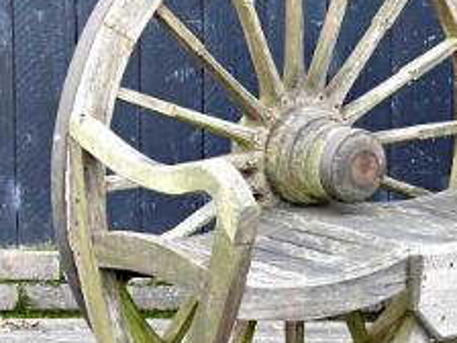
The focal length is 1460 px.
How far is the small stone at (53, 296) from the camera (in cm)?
421.9
